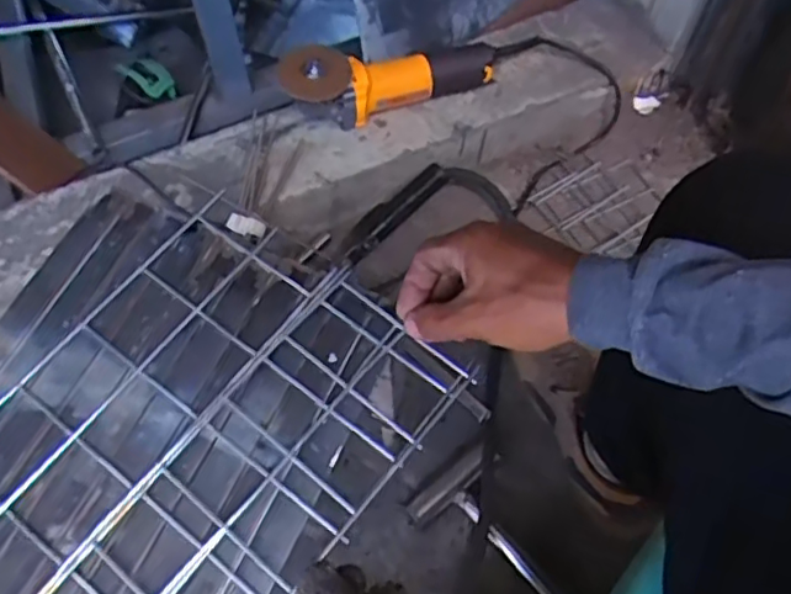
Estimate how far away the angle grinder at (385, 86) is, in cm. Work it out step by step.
Endpoints: (278, 81), (493, 80)
Actual span: about 27.1 cm
Span in pixels = sqrt((493 - 278)^2 + (81 - 80)^2) = 215 px
Focal length: about 720 px
Depth = focal length * actual span / span in pixels = 720 * 27.1 / 215 = 90.8 cm
